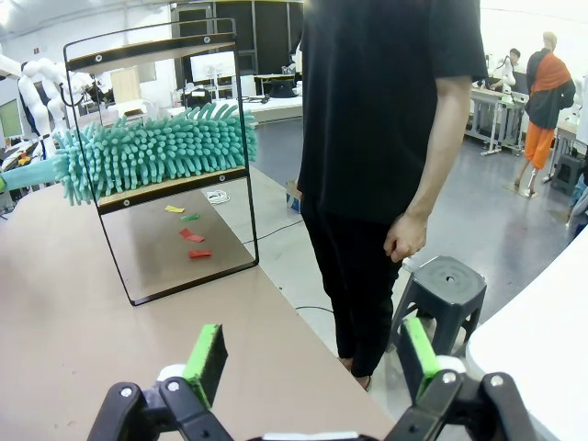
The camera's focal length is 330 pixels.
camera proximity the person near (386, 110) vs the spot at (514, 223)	The person near (386, 110).
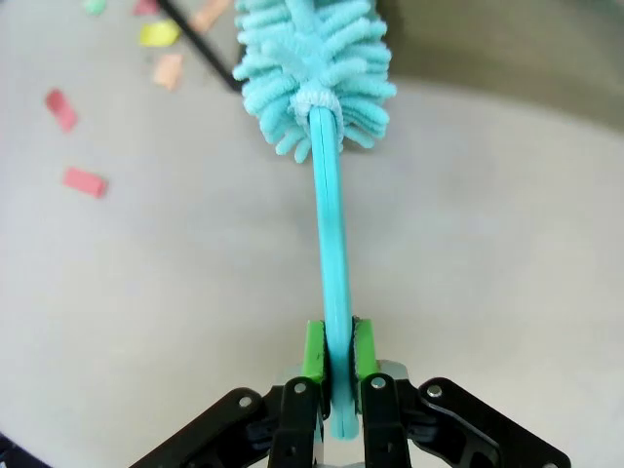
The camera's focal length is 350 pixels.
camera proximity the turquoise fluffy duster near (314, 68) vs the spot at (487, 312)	The turquoise fluffy duster near (314, 68).
